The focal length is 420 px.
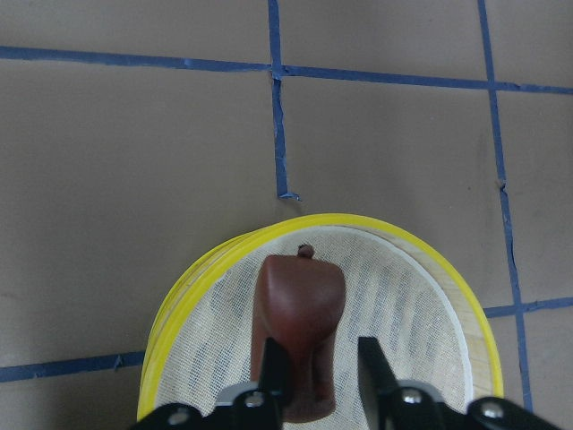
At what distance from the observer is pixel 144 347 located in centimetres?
32.5

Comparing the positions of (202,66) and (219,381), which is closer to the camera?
(219,381)

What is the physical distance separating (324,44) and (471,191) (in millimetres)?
204

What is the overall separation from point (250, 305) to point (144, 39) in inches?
9.07

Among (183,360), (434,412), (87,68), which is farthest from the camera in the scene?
(87,68)

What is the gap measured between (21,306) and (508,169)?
0.46 m

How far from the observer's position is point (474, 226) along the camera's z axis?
0.42m

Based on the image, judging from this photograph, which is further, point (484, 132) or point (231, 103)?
point (484, 132)

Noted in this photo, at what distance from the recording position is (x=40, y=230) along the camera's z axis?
31.1cm

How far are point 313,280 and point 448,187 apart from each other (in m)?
0.30

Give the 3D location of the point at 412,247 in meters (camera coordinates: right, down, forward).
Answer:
(0.084, 0.023, 0.297)

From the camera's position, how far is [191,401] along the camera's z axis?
27.7 cm

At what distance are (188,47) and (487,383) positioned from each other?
0.34 metres

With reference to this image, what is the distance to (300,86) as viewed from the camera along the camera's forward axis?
37.7 centimetres

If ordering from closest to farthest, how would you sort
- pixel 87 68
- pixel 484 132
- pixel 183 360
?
pixel 183 360 < pixel 87 68 < pixel 484 132

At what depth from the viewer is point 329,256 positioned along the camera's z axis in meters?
0.31

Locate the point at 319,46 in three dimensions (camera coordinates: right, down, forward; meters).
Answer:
(0.023, -0.155, 0.386)

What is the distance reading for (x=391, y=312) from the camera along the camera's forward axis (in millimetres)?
337

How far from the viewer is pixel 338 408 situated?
32.4 cm

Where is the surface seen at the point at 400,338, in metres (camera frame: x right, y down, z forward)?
(0.087, 0.101, 0.342)

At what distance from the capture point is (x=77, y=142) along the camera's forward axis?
322 millimetres

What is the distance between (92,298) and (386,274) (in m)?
0.23

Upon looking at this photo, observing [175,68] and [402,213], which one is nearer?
[175,68]
